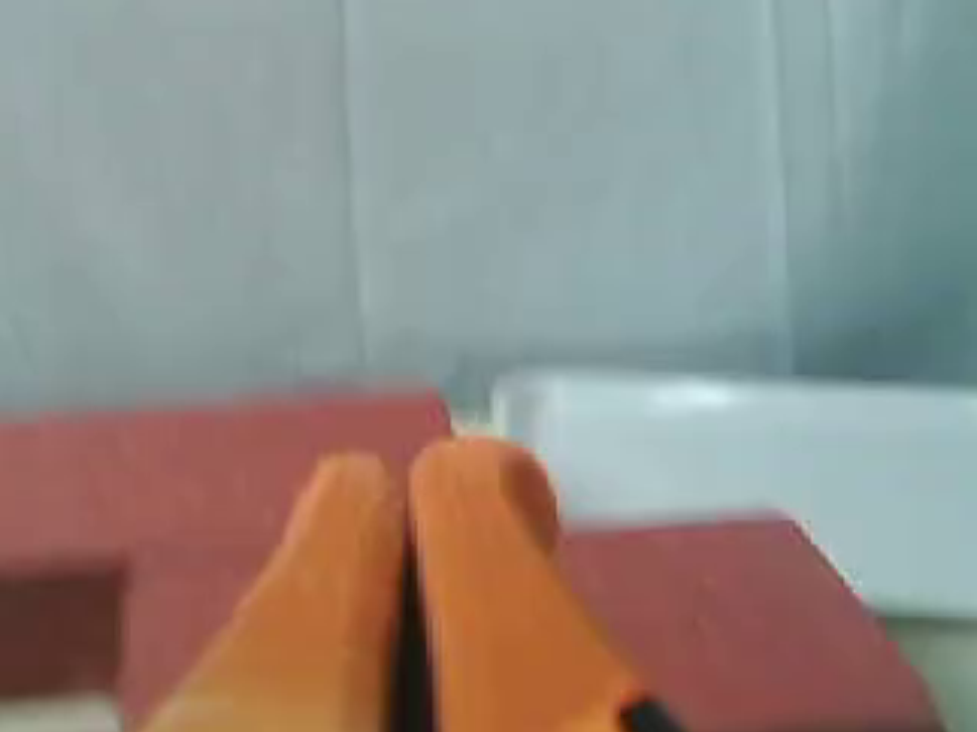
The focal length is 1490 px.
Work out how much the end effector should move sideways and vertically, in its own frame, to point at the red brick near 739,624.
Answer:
In the end effector's frame, pointing the fingers straight at the red brick near 739,624 calls for a shift of 10.1 centimetres right and 22.0 centimetres down.
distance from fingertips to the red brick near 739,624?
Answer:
From the end effector fingertips to the red brick near 739,624 it is 37.1 centimetres.
